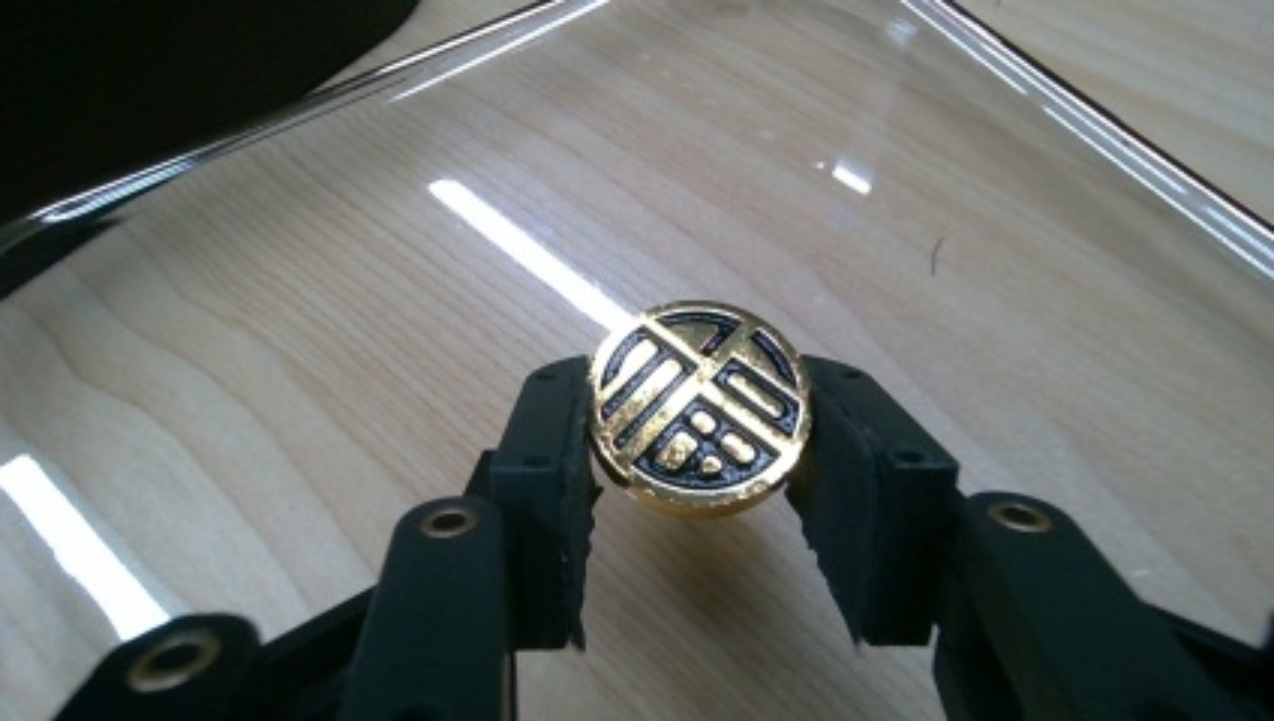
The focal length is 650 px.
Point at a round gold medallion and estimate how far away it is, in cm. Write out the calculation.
Pixel: (695, 374)
Edges: (593, 408), (809, 408)
Size in pixels = 809 - 593 = 216 px
Physical size ≈ 3.0 cm
Depth = focal length * physical size / size in pixels = 650 * 3.0 / 216 = 9.0 cm
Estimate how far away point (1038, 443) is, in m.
0.132
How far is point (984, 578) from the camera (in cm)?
6.1
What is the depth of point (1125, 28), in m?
0.184
